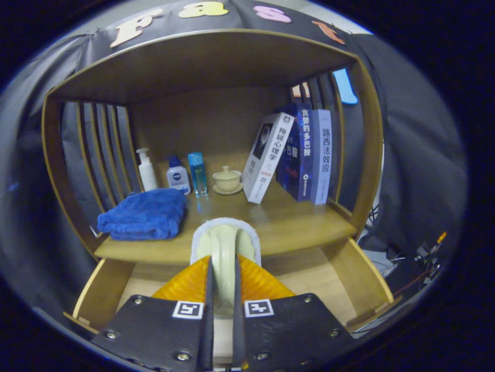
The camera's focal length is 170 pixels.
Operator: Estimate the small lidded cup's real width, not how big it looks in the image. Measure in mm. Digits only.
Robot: 72
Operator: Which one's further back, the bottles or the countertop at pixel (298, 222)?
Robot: bottles
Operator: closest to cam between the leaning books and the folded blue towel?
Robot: folded blue towel
